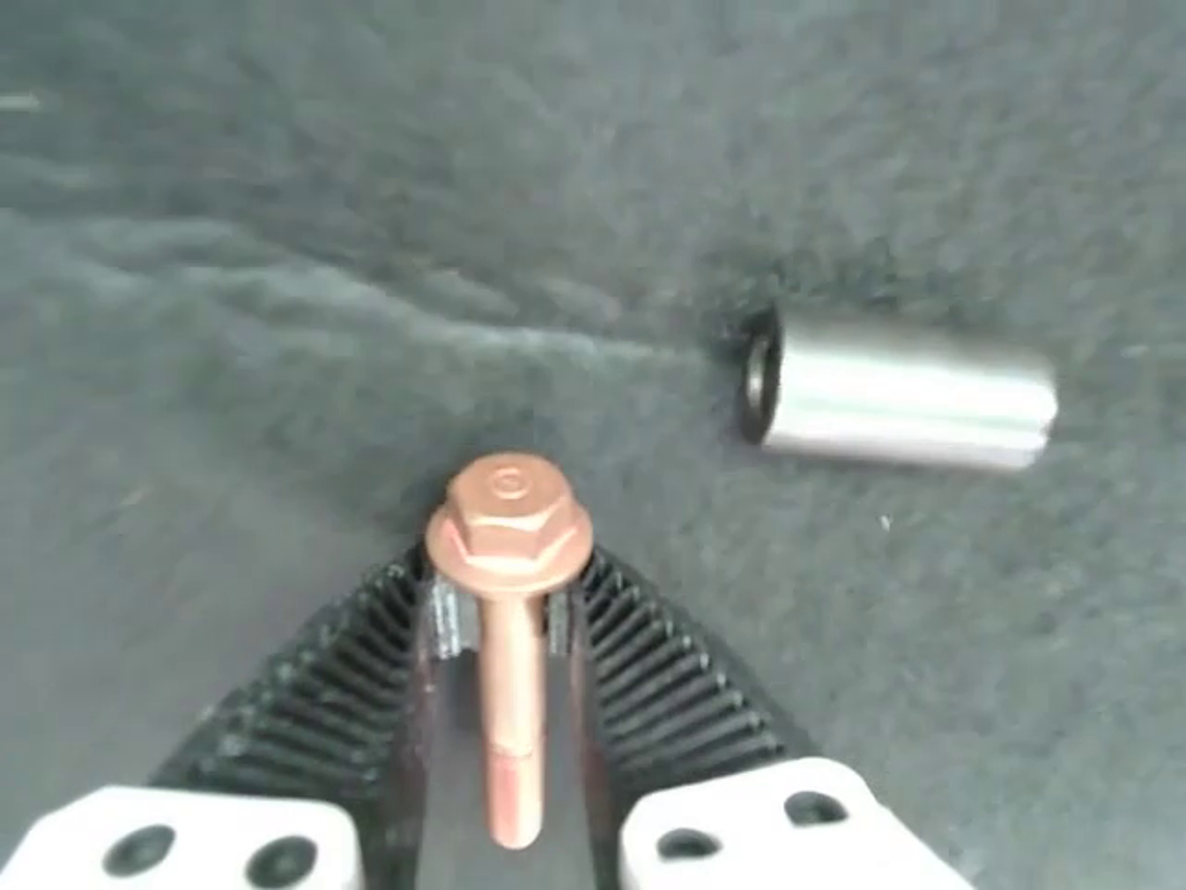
Q: Let's figure out how wide the grey sleeve is. Report lengths in inches. Number only.
A: 0.7
Q: How far away does the copper bolt sit from the point where this was shot? Report lengths in inches. Number only.
A: 4.9
Q: Give me a length estimate for the grey sleeve. Report lengths in inches. Number only.
A: 1.5
Q: The grey sleeve is how far from the camera? Report lengths in inches. Number only.
A: 4.2
